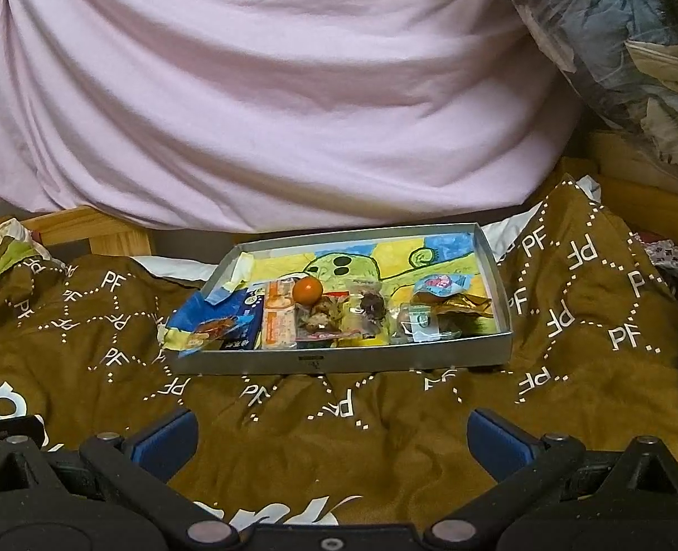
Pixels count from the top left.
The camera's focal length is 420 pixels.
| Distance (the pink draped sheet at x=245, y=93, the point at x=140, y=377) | 41.3 cm |
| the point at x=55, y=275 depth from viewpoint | 50.5 cm |
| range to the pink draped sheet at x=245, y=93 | 55.9 cm |
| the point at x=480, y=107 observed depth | 56.3 cm |
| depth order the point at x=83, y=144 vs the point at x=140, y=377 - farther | the point at x=83, y=144 |
